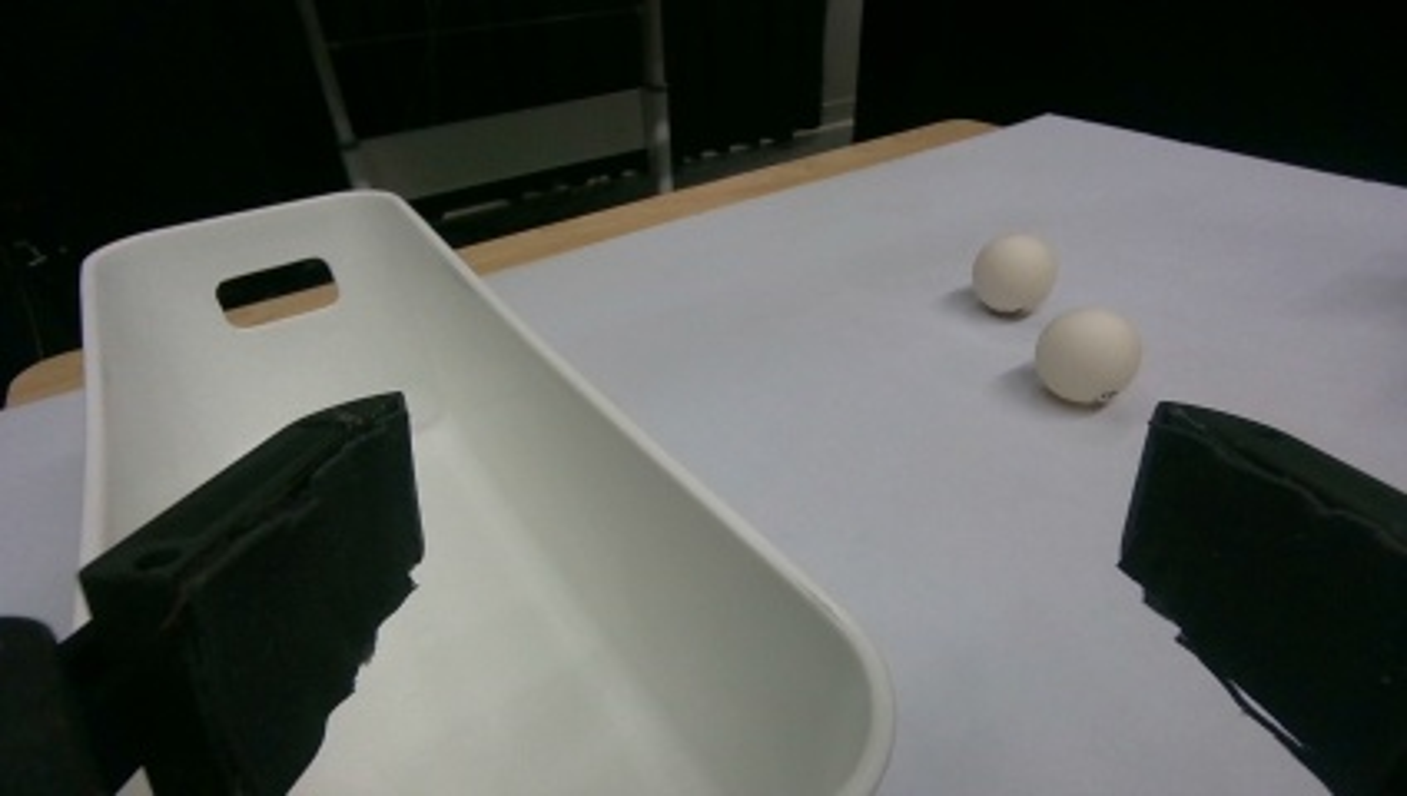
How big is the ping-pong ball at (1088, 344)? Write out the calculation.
Actual size ≈ 3.8 cm
Edges: (1088, 310), (1088, 402)
Apparent size = 402 - 310 = 92 px
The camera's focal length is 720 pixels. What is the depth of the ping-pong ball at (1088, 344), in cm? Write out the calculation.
Distance from the camera = focal length × actual size / apparent size = 720 × 3.8 / 92 = 29.7 cm
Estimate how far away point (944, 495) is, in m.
0.265
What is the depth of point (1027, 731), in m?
0.191
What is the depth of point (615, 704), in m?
0.198
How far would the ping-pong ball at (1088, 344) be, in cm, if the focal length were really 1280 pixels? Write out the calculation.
Distance from the camera = focal length × actual size / apparent size = 1280 × 3.8 / 92 = 52.9 cm
